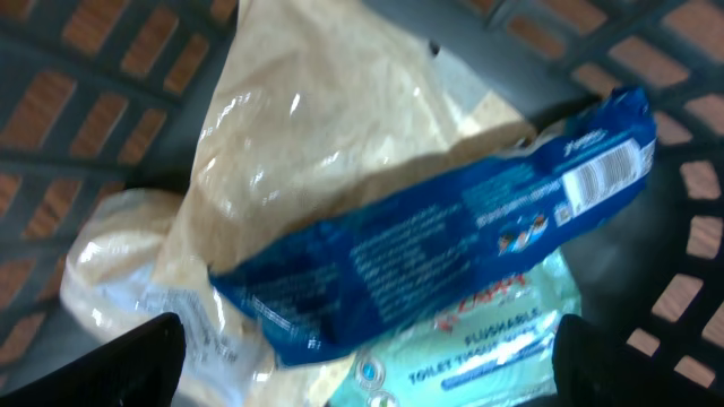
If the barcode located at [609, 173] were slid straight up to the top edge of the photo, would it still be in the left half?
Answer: no
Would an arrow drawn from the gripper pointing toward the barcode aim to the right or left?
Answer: right
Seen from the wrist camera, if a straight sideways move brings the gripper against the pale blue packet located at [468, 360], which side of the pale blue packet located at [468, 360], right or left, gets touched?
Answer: left
